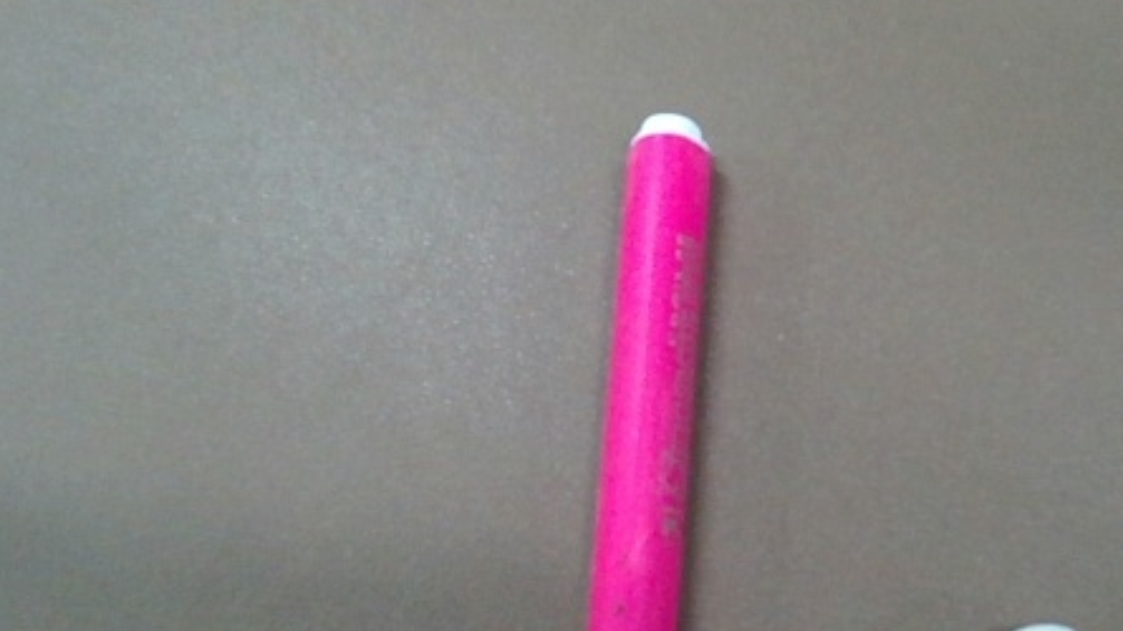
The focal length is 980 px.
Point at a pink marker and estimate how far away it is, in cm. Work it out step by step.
Pixel: (659, 460)
Edges: (596, 492), (689, 500)
Span in pixels = √((689 − 596)² + (500 − 492)²) = 93 px
True span ≈ 1.6 cm
Depth = focal length × true span / span in pixels = 980 × 1.6 / 93 = 16.9 cm
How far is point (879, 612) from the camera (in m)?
0.166
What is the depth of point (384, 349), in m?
0.192
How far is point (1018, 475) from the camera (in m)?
0.167
